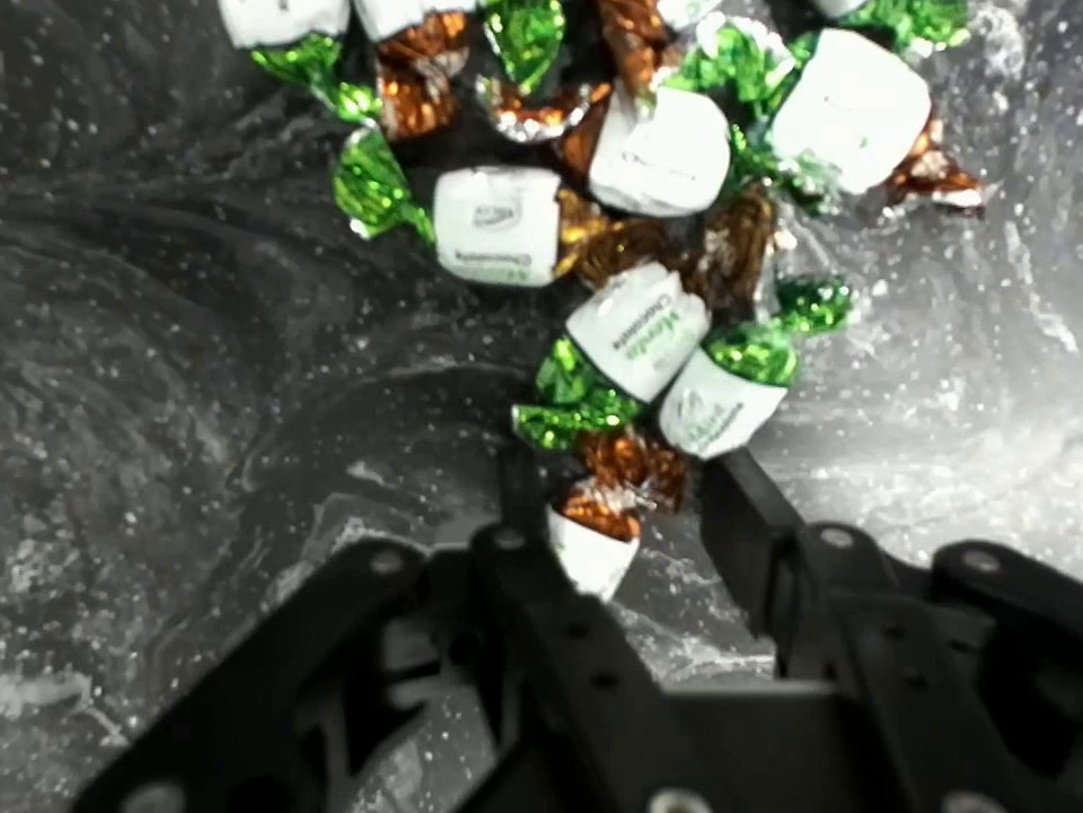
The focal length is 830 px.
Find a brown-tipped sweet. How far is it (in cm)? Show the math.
Location: (930, 178)
Edges: (908, 155), (983, 205)
Size in pixels = √((983 - 908)² + (205 - 155)²) = 90 px
Physical size ≈ 1.5 cm
Distance from the camera = focal length × physical size / size in pixels = 830 × 1.5 / 90 = 13.8 cm
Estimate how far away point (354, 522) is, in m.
0.180
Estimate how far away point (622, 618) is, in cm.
18.7
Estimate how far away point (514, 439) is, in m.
0.169
